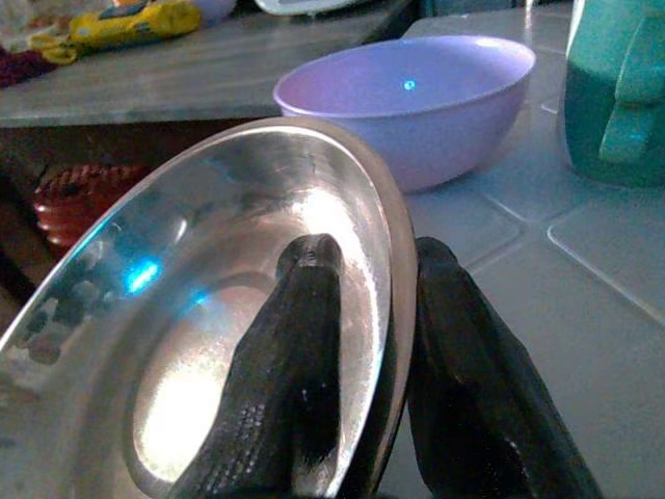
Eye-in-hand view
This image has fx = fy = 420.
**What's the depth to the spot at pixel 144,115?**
49.6 cm

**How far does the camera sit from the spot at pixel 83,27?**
84.5 cm

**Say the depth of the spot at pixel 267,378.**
6.0 cm

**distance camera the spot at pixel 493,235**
19.1 cm

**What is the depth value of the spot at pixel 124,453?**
14.4 cm

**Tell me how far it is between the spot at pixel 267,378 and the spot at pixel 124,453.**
11.6 cm

